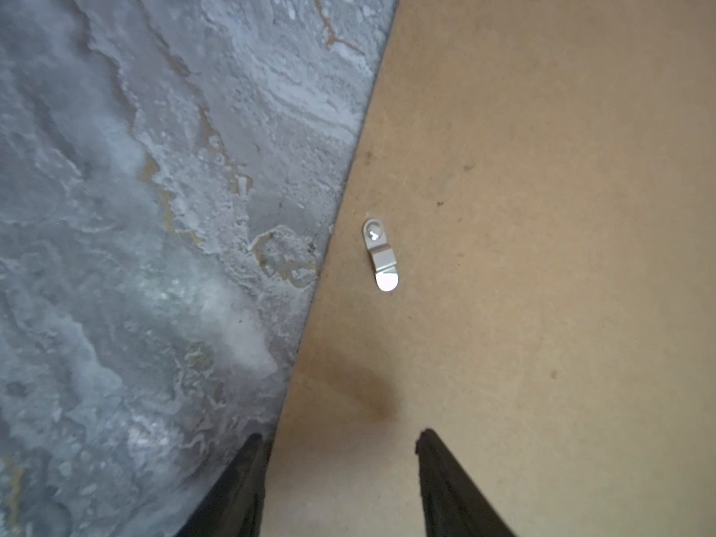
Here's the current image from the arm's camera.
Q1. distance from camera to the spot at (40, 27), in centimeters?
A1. Roughly 7.4 cm.

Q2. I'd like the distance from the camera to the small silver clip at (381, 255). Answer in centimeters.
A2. Roughly 10.3 cm.

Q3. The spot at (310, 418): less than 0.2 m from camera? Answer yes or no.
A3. Yes.

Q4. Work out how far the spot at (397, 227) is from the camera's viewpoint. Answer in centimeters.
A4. Roughly 10.6 cm.

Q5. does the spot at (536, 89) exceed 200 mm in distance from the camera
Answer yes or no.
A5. No.

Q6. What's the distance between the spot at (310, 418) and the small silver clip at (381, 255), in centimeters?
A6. Roughly 5.6 cm.

